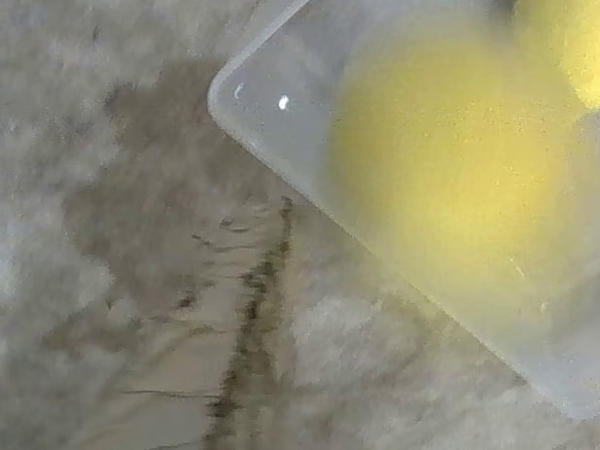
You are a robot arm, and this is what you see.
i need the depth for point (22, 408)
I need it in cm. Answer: 38.9
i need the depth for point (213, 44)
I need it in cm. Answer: 28.1
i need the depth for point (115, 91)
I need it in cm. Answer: 29.2
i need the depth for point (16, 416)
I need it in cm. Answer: 39.2
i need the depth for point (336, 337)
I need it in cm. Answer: 37.6
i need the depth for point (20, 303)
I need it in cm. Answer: 34.9
